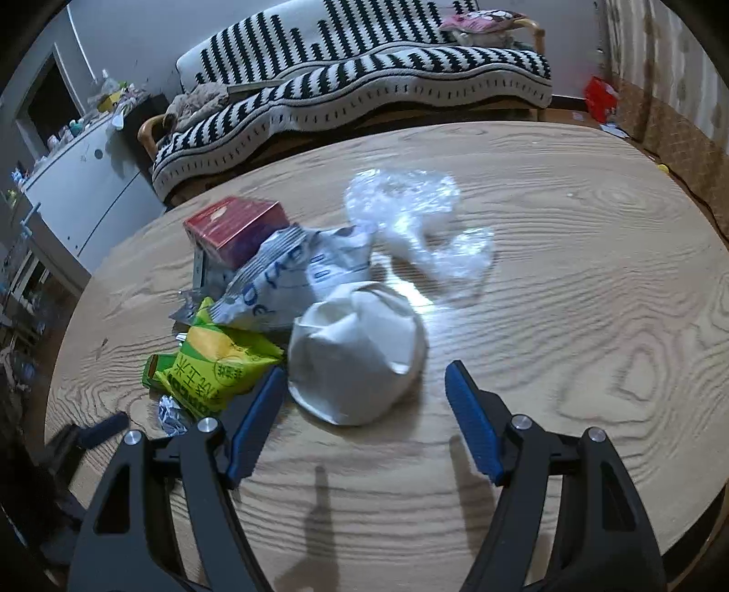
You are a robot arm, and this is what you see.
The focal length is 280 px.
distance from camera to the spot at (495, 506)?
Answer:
10.5 centimeters
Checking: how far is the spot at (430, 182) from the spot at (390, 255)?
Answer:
8.0 centimeters
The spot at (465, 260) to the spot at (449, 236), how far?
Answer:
3.1 centimeters
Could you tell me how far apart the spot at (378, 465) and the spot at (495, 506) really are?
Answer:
6.9 centimeters
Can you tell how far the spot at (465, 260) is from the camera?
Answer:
19.1 centimeters
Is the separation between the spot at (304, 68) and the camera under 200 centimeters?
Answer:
yes
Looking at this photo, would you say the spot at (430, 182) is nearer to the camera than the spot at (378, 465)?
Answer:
no
